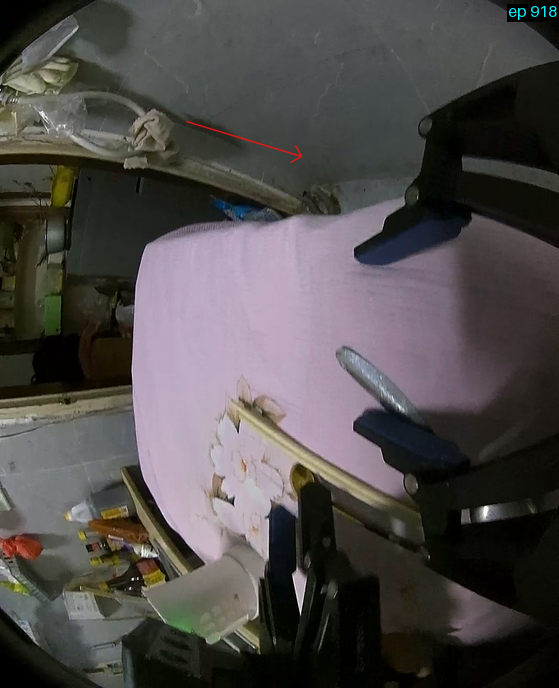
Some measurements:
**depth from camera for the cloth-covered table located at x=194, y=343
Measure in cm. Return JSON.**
{"value_cm": 24.1}

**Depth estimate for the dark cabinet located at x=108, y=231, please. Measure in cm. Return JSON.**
{"value_cm": 76.0}

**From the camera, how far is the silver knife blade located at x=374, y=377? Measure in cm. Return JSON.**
{"value_cm": 12.3}

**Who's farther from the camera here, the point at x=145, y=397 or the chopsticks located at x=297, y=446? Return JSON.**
{"value": "point at x=145, y=397"}

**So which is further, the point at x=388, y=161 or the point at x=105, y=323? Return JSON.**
{"value": "point at x=105, y=323"}

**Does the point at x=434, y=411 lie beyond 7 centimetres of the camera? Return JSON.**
{"value": true}

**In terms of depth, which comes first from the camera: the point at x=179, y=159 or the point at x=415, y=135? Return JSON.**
{"value": "point at x=415, y=135"}

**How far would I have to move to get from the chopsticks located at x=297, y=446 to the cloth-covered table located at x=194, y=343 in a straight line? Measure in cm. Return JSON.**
{"value_cm": 14.2}

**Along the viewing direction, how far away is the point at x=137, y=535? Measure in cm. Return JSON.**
{"value_cm": 53.5}

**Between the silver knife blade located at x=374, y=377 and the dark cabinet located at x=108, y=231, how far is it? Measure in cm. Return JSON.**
{"value_cm": 106.1}

